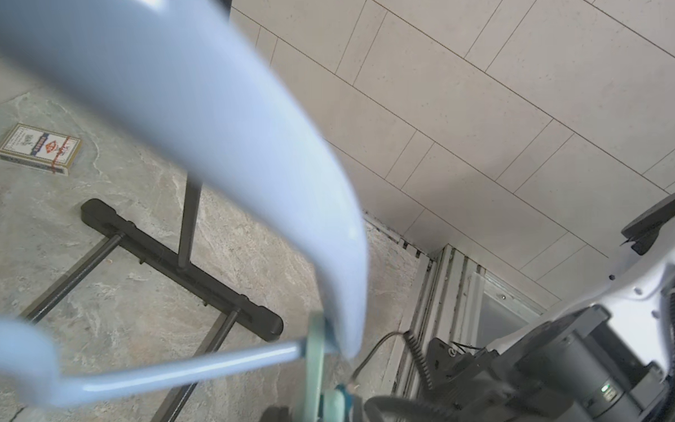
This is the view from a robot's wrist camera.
Input: dist pixel (147, 382) to pixel (135, 188) (centimetres)?
Output: 55 cm
Input: dist pixel (532, 128) to pixel (399, 119) (centimetres)?
Output: 22 cm
Input: dist pixel (436, 130) to pixel (616, 111) (centimetres)?
Output: 26 cm
Input: How do pixel (436, 130) and pixel (616, 111) compare, which is closer to the camera?
Output: pixel (616, 111)
Input: If I'm looking through this camera, how far away is pixel (399, 119) (centimetres)?
Output: 69 cm
Input: Tell me how far into the scene pixel (147, 382) sits, measured from the camera. (Unit: centimetres)
Output: 10 cm
